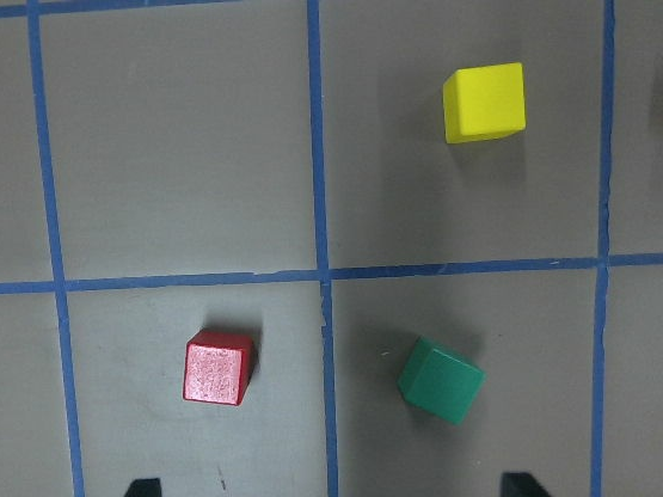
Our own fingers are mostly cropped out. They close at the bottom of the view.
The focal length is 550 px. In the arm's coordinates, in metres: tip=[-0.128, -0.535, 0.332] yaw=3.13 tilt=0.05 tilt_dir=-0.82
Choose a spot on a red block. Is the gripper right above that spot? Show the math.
Red block: at (218, 357)
Where the gripper would land: (313, 322)
Gap right in the image ≈ -0.079 m
Gap up in the image ≈ -0.021 m
Image right, in the arm's axes = (cos(yaw), sin(yaw)) = (cos(3.13), sin(3.13)) = (-1.000, 0.012)
Image up, in the arm's axes = (-sin(yaw), cos(yaw)) = (-0.012, -1.000)
Move = gap right × image right + gap up × image up = -0.079 × (-1.000, 0.012) + (-0.021) × (-0.012, -1.000) = (0.079, 0.020) m
New position = tip + move = (-0.128, -0.535) + (0.079, 0.020) = (-0.049, -0.515) m
Distance to move = √(0.079² + 0.020²) = 0.081 m
Lined up (within 0.02 m)? 0.081 ≥ 0.02, so no
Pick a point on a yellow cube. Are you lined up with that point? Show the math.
Yellow cube: at (484, 98)
Where the gripper would land: (313, 322)
Gap right in the image ≈ 0.134 m
Gap up in the image ≈ 0.179 m
Image right, in the arm's axes = (cos(yaw), sin(yaw)) = (cos(3.13), sin(3.13)) = (-1.000, 0.012)
Image up, in the arm's axes = (-sin(yaw), cos(yaw)) = (-0.012, -1.000)
Move = gap right × image right + gap up × image up = 0.134 × (-1.000, 0.012) + 0.179 × (-0.012, -1.000) = (-0.136, -0.177) m
New position = tip + move = (-0.128, -0.535) + (-0.136, -0.177) = (-0.264, -0.712) m
Distance to move = √((-0.136)² + (-0.177)²) = 0.223 m
Lined up (within 0.02 m)? 0.223 ≥ 0.02, so no
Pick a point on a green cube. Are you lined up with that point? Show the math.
Green cube: at (441, 382)
Where the gripper would land: (313, 322)
Gap right in the image ≈ 0.103 m
Gap up in the image ≈ -0.045 m
Image right, in the arm's axes = (cos(yaw), sin(yaw)) = (cos(3.13), sin(3.13)) = (-1.000, 0.012)
Image up, in the arm's axes = (-sin(yaw), cos(yaw)) = (-0.012, -1.000)
Move = gap right × image right + gap up × image up = 0.103 × (-1.000, 0.012) + (-0.045) × (-0.012, -1.000) = (-0.102, 0.046) m
New position = tip + move = (-0.128, -0.535) + (-0.102, 0.046) = (-0.230, -0.489) m
Distance to move = √((-0.102)² + 0.046²) = 0.112 m
Lined up (within 0.02 m)? 0.112 ≥ 0.02, so no
